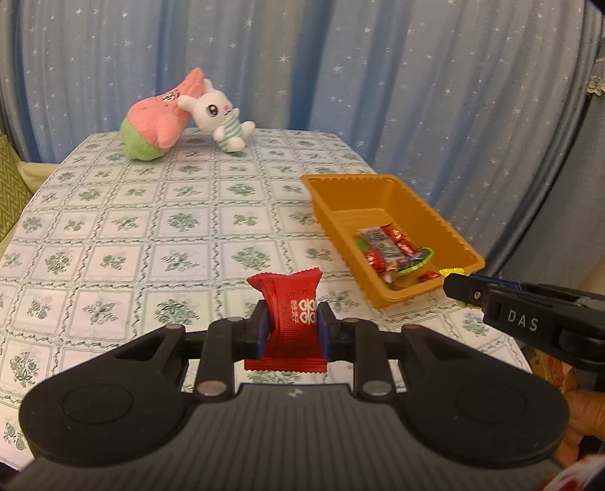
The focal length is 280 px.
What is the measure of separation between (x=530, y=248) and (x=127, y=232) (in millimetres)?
1375

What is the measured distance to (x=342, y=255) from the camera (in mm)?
401

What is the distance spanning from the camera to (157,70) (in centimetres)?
75.5

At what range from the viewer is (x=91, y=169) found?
490mm

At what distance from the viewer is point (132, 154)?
1.665 feet

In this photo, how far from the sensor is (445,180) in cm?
101.3

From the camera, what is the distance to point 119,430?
0.04m

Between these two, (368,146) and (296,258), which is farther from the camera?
(368,146)

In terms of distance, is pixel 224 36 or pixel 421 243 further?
pixel 224 36

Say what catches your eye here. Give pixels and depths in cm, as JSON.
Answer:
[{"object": "orange tray", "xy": [411, 212], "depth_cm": 48.0}, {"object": "red snack packet", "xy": [293, 313], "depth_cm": 13.4}, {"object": "white bunny plush", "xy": [221, 113], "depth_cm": 56.0}, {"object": "green floral checked cloth", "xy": [151, 227], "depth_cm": 39.4}]

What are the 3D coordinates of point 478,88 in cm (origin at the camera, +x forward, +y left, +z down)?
(74.7, -66.1, -54.3)

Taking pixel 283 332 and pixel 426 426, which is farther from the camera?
pixel 283 332

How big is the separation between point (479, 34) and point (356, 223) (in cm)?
79.8

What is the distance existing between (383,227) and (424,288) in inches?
7.04

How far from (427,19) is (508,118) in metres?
0.53

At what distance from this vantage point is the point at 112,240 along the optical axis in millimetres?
357

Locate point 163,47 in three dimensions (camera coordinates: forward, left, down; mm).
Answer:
(717, 443, -648)

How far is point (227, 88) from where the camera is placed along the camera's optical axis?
79.5 centimetres
